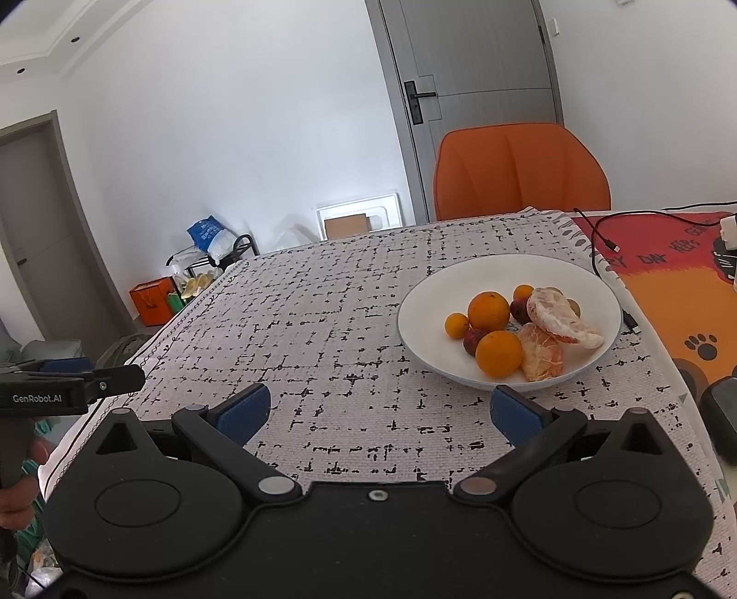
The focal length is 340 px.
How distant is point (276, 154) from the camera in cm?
173.7

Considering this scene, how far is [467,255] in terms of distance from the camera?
47.0 cm

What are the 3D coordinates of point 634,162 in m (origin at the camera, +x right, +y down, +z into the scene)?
(0.892, -0.493, 0.873)

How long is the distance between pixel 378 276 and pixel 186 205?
202.9cm

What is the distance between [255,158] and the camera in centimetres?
175.8

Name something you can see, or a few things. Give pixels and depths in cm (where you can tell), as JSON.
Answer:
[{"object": "white bowl", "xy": [594, 286], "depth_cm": 28.4}, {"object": "orange chair", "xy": [521, 173], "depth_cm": 79.4}, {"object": "orange mat", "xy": [682, 286]}, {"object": "black cable", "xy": [606, 241]}]

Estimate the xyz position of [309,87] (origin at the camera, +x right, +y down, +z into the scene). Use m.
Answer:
(-0.364, -1.138, 1.522)

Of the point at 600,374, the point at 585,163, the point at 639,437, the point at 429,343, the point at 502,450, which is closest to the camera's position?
the point at 639,437

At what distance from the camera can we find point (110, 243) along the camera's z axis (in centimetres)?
209.5

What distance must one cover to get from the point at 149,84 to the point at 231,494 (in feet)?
8.27

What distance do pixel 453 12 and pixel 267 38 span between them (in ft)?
3.22

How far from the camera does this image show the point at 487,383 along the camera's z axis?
0.21 metres

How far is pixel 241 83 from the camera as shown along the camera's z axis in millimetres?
1522

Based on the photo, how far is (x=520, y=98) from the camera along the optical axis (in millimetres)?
1404

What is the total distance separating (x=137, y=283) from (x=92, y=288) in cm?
41.1

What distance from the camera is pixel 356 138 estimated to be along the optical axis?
5.423ft

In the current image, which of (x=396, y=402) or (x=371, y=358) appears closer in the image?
(x=396, y=402)

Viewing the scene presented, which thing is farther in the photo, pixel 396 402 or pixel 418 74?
pixel 418 74
